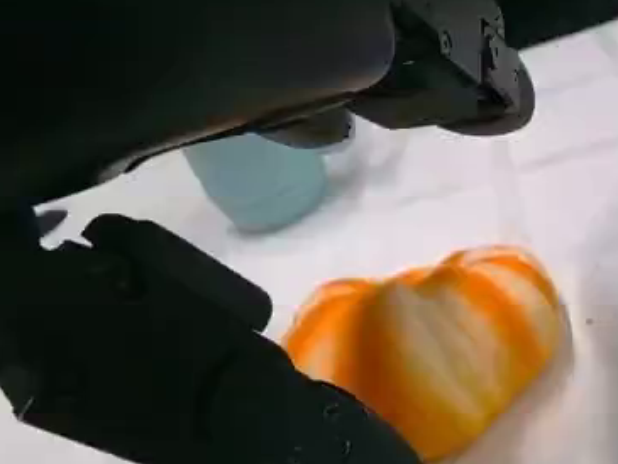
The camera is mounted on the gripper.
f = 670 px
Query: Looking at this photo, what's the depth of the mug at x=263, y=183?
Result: I'd estimate 389 millimeters.
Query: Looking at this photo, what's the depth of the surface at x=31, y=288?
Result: I'd estimate 83 millimeters.
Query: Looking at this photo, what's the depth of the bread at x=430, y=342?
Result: I'd estimate 204 millimeters.
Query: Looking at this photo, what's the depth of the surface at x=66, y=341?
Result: I'd estimate 85 millimeters.
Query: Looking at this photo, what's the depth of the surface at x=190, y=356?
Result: I'd estimate 94 millimeters.
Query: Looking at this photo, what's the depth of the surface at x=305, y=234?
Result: I'd estimate 388 millimeters.
